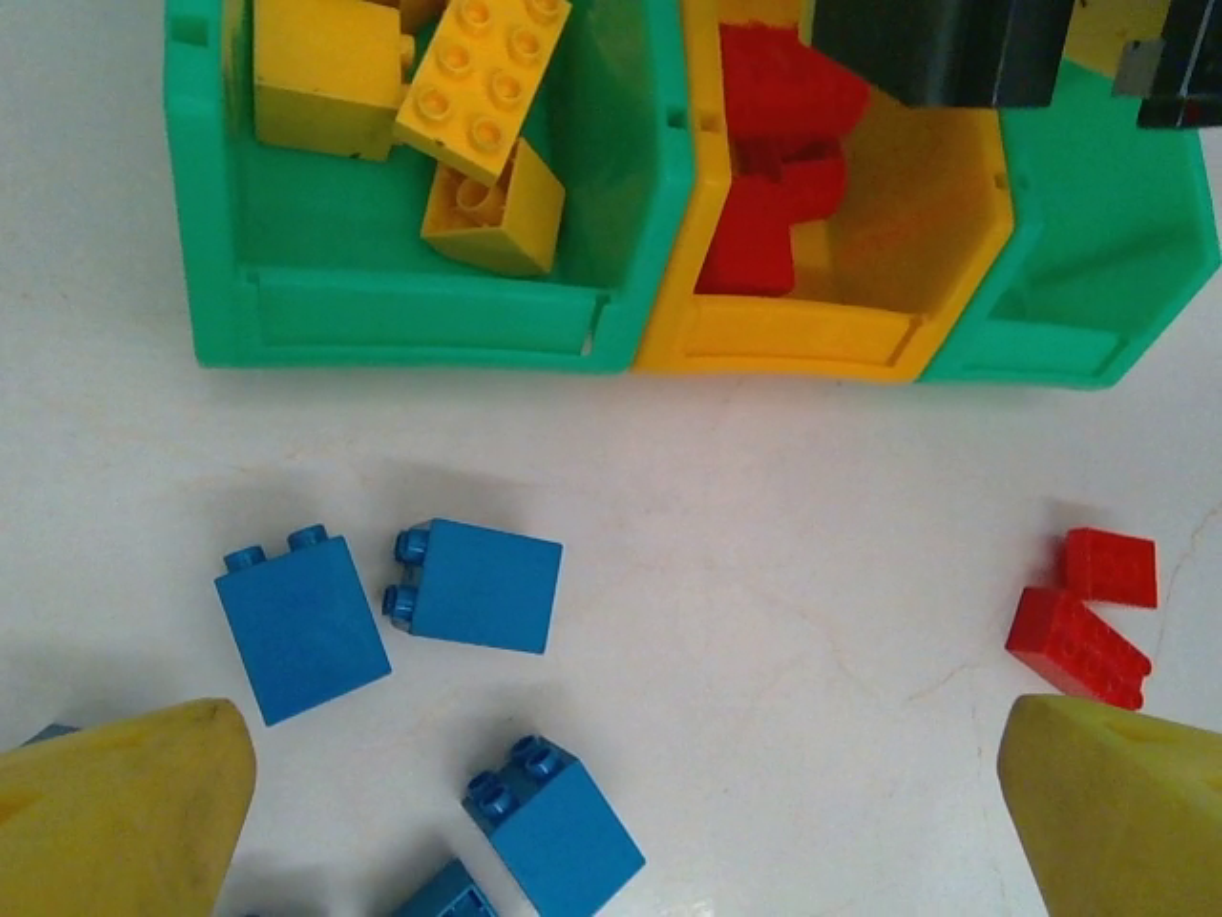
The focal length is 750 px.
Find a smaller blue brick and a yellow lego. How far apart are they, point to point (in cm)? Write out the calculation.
Smaller blue brick: at (478, 583), depth ≈ 20.6 cm
Yellow lego: at (482, 67), depth ≈ 21.4 cm
Gap across the image ≈ 14.6 cm
Depth gap = 21.4 − 20.6 = 0.8 cm
Distance = √(gap across the image² + depth gap²) = √(14.6² + 0.8²) = 14.6 cm
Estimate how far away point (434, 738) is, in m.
0.225
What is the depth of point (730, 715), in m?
0.267
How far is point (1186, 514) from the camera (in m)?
0.396
